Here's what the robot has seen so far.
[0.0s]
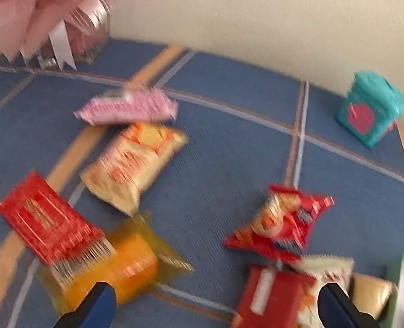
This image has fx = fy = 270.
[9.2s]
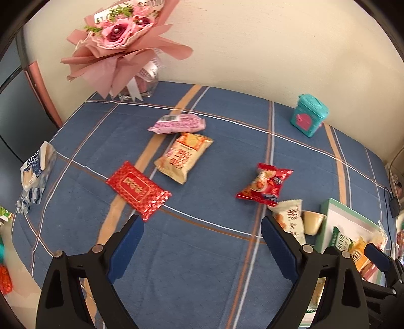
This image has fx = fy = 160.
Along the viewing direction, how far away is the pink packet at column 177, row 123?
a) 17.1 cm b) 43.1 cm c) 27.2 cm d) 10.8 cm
c) 27.2 cm

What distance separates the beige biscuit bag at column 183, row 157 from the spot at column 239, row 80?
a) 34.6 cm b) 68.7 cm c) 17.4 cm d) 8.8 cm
a) 34.6 cm

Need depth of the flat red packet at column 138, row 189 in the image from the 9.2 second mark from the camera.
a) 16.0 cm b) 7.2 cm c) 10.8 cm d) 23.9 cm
d) 23.9 cm

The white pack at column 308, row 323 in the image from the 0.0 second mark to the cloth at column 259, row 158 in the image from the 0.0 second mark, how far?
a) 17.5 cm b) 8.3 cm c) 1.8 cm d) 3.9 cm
a) 17.5 cm

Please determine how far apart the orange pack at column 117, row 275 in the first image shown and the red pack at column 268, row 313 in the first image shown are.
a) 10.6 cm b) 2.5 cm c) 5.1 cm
a) 10.6 cm

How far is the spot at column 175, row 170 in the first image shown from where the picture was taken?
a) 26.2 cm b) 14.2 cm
a) 26.2 cm

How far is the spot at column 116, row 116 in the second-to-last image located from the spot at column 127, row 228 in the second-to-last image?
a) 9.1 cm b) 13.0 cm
b) 13.0 cm

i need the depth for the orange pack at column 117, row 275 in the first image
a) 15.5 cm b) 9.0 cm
a) 15.5 cm

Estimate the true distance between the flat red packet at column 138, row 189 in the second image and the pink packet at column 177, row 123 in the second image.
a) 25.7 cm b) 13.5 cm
b) 13.5 cm

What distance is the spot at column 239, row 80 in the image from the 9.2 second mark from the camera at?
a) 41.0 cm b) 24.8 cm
a) 41.0 cm

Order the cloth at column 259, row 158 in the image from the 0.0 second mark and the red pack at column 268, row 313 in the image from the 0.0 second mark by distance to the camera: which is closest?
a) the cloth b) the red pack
b) the red pack

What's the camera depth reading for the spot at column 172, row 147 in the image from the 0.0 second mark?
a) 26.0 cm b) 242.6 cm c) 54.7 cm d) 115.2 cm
a) 26.0 cm

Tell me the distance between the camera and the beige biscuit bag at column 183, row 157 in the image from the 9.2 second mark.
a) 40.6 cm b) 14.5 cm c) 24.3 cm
c) 24.3 cm

